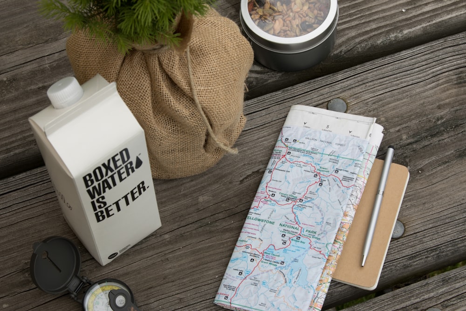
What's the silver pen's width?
Looks like 7 millimetres.
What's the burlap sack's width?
Looks like 200 millimetres.
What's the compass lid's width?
Looks like 51 millimetres.
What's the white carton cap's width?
Looks like 29 millimetres.
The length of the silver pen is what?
Approximately 135 millimetres.
